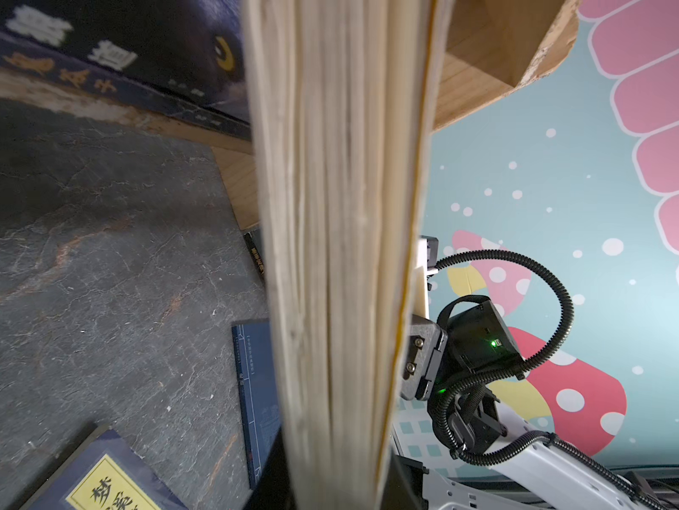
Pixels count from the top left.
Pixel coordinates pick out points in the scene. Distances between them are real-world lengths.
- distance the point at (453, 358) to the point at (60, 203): 42 cm
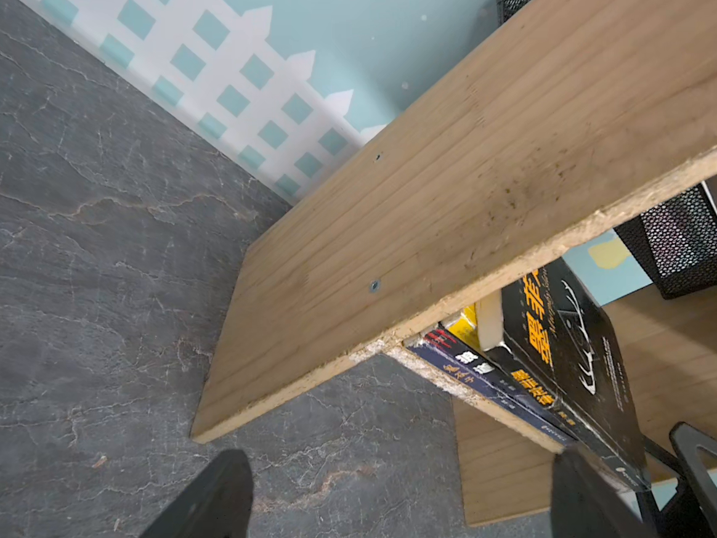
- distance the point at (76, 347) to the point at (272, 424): 17 cm
